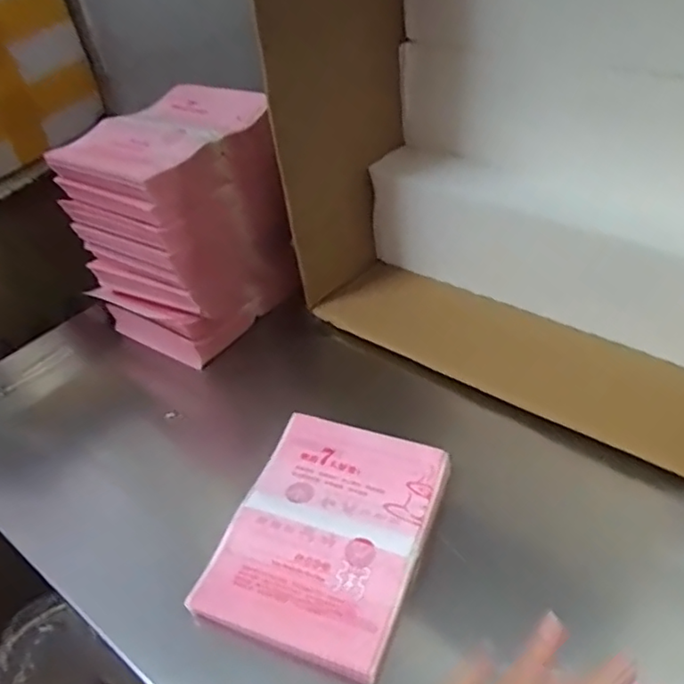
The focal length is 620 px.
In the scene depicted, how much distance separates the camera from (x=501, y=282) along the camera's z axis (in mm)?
627

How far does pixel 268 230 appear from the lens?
1.971ft

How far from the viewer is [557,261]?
61.3 cm

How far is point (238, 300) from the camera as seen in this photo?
588 mm

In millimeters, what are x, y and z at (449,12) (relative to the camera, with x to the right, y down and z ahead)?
(94, -290, 547)

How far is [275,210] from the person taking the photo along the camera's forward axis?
60.3 centimetres

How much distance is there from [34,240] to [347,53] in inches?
16.06

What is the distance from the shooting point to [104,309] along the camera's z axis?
61.5 cm

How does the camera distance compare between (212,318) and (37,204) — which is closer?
(212,318)

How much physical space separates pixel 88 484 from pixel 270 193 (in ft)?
1.669

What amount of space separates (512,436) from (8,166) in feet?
1.915

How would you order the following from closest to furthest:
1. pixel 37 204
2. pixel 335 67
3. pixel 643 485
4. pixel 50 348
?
pixel 643 485 < pixel 335 67 < pixel 50 348 < pixel 37 204

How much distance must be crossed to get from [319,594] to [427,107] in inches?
17.30

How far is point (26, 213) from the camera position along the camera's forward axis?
0.694 m

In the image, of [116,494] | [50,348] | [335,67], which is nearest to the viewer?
[335,67]

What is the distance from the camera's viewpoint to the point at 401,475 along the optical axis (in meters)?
0.447

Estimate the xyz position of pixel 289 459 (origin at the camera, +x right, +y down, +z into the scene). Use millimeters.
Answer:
(-39, 87, 465)

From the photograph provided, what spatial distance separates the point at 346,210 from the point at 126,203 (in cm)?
20.7

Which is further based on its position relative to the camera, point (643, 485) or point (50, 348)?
point (50, 348)

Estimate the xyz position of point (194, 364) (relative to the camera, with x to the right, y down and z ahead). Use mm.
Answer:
(-137, 21, 581)

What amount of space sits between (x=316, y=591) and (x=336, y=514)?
5.6 cm

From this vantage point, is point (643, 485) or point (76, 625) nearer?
point (643, 485)

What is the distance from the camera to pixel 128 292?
58.2 centimetres
